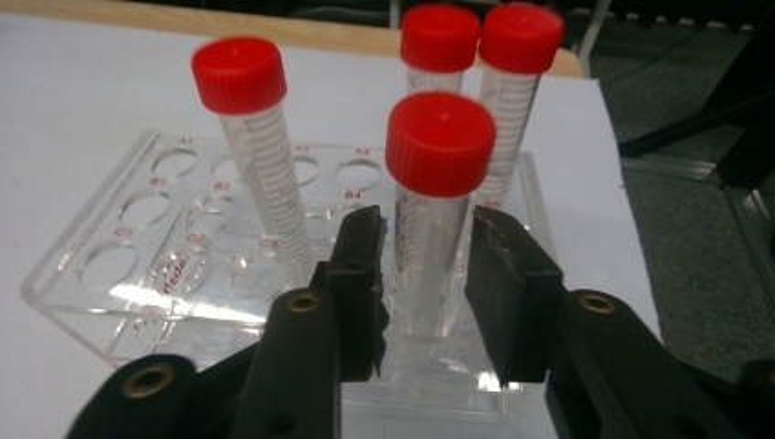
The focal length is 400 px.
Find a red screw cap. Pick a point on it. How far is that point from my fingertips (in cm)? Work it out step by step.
Where the fingertips would meet: pixel (418, 242), depth ≈ 11.2 cm
Red screw cap: pixel (439, 26), depth ≈ 10.3 cm
Forward = object depth − fingertip depth = 10.3 − 11.2 = -0.9 cm
Right of the fingertips ≈ 0.5 cm
Down from the fingertips ≈ -5.7 cm
Distance = √(forward² + right² + down²) = √((-0.9)² + 0.5² + (-5.7)²) = 5.8 cm
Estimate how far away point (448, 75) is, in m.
0.109
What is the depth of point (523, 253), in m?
0.079
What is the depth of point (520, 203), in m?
0.138
